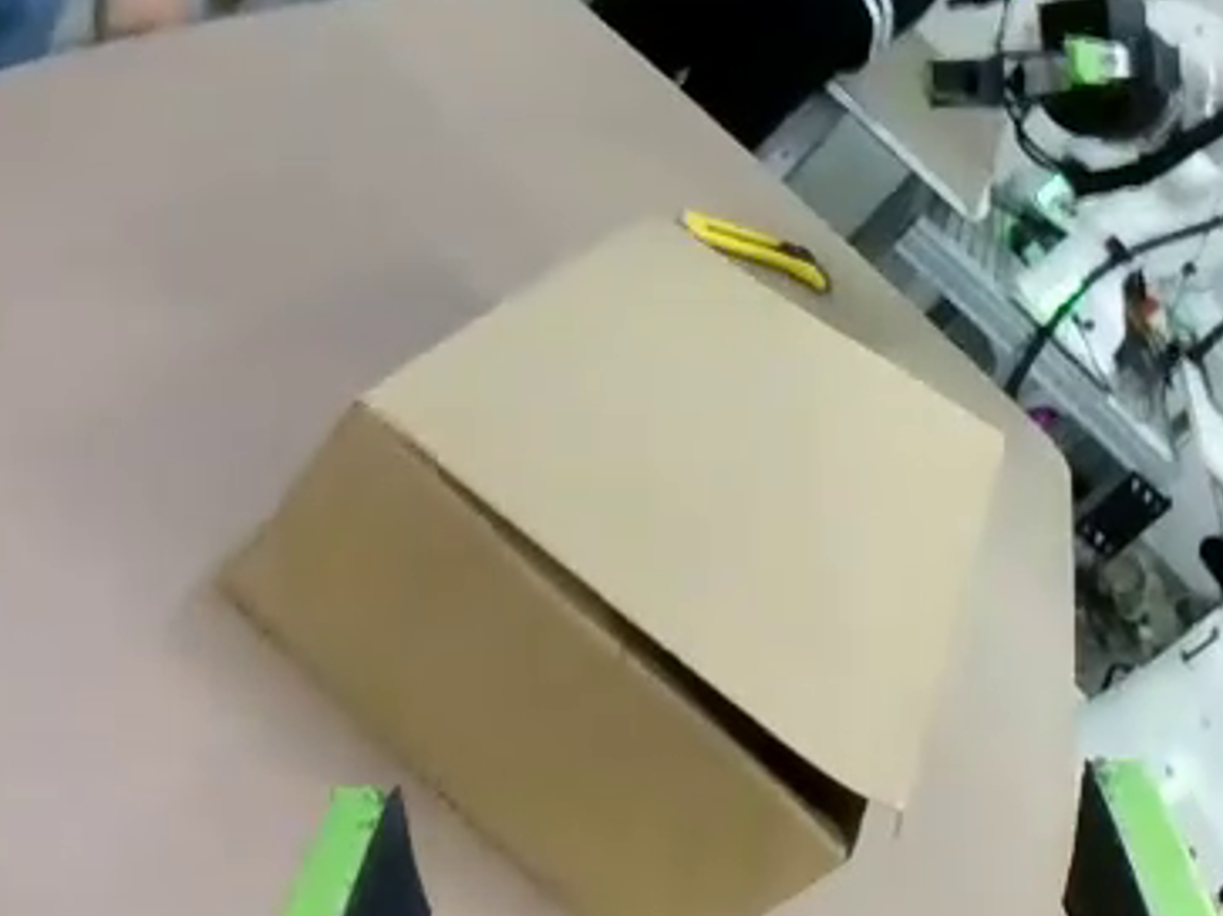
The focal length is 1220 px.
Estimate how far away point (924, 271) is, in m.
1.785
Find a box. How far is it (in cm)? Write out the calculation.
Pixel: (628, 560)
Endpoints: (426, 354), (911, 782)
Size in pixels = √((911 - 426)² + (782 - 354)²) = 647 px
Real size ≈ 18.2 cm
Distance = focal length · real size / size in pixels = 1220 · 18.2 / 647 = 34.3 cm
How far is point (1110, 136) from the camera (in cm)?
69.4
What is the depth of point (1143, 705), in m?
0.809
